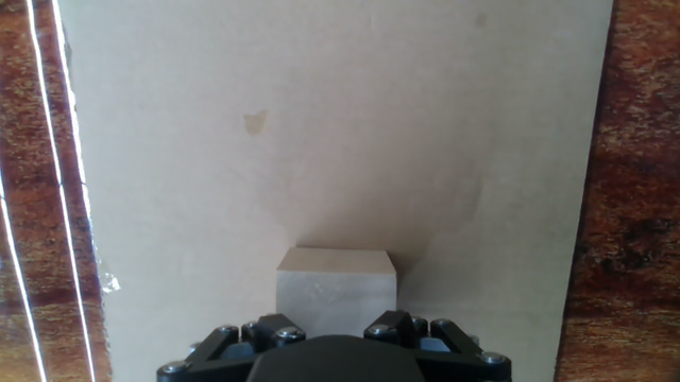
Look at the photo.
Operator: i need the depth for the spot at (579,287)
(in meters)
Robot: 0.291 meters
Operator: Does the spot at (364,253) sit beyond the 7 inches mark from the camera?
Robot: Yes
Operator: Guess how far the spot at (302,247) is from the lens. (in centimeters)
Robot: 26.7 centimeters
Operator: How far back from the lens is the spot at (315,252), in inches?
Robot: 10.6 inches
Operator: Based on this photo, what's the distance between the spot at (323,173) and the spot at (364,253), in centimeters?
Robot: 5.7 centimeters
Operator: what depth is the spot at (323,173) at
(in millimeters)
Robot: 276 millimeters
